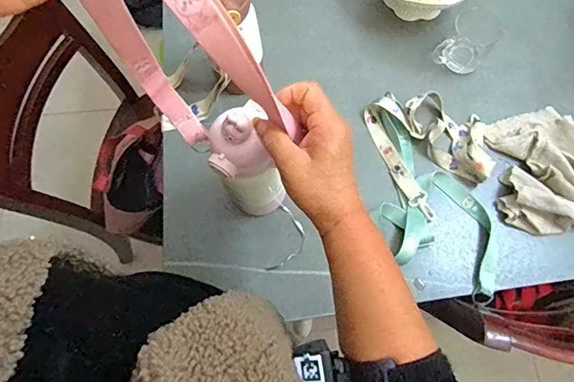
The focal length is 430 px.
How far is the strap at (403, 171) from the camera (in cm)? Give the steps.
Edge pixels: (374, 102), (433, 220)
Real size ≈ 20.0 cm
Size in pixels = √((433 - 374)² + (220 - 102)²) = 132 px
Distance = focal length · real size / size in pixels = 430 · 20.0 / 132 = 65.2 cm
